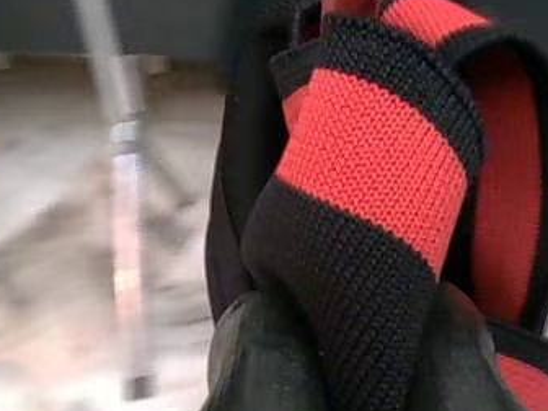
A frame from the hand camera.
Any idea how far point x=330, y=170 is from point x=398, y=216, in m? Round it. approx 0.01 metres
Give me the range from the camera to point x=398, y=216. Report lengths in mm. Depth: 67 millimetres.
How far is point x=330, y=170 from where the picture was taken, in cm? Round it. About 7 centimetres.
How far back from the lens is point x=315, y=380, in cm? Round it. Point x=315, y=380 sits about 6 centimetres away.
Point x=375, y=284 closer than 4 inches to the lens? yes
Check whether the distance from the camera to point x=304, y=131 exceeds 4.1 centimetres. yes
